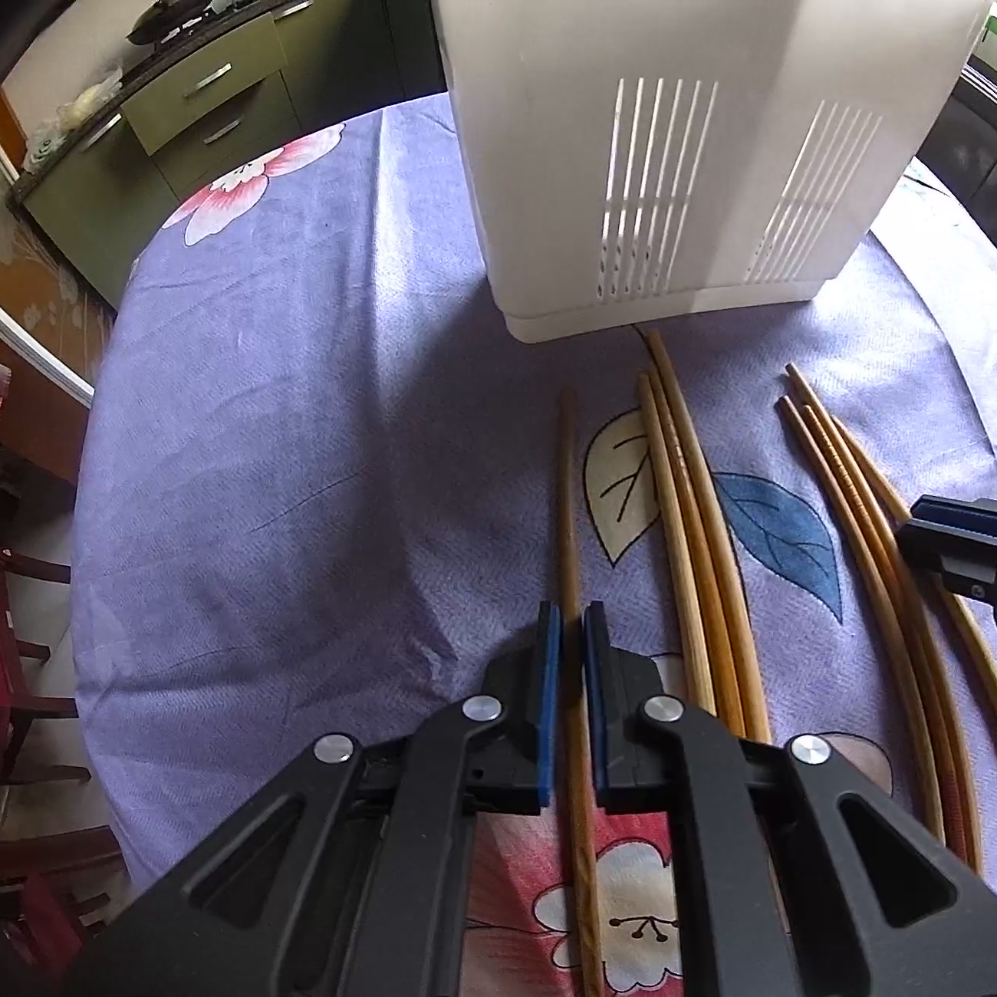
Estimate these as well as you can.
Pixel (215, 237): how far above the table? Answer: Approx. 0 mm.
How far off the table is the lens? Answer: Approx. 133 mm.
